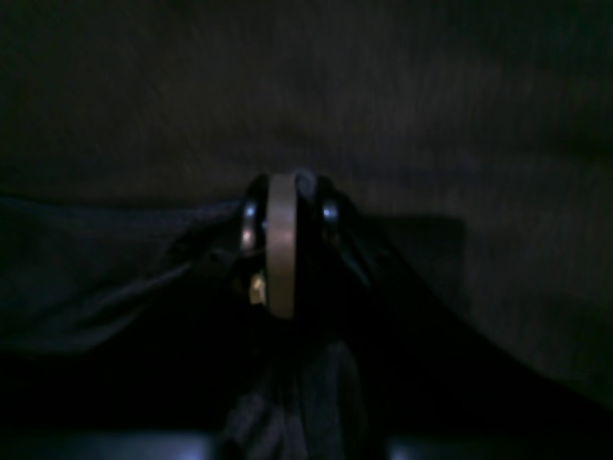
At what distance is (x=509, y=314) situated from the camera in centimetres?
13.5

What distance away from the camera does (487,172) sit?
0.130 m

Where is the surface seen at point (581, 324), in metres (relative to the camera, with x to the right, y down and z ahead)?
(0.102, 0.035, 0.131)

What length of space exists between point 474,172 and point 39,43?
0.200 m

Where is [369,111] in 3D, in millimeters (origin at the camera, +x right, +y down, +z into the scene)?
(24, -46, 136)

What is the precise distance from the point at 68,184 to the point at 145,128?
0.043 metres

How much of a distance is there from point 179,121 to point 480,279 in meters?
0.139

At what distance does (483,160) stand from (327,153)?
0.189 ft

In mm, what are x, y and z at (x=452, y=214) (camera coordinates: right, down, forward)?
(55, -6, 135)

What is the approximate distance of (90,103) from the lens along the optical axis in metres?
0.156

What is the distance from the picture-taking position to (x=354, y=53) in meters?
0.135

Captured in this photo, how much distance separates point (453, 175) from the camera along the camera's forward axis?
13.3 cm

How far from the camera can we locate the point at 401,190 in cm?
13.7

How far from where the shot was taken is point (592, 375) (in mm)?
133

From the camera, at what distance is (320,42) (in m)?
0.136

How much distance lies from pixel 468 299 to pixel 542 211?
42 millimetres

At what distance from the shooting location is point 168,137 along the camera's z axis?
15.2 cm

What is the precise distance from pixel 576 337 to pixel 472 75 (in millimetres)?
104
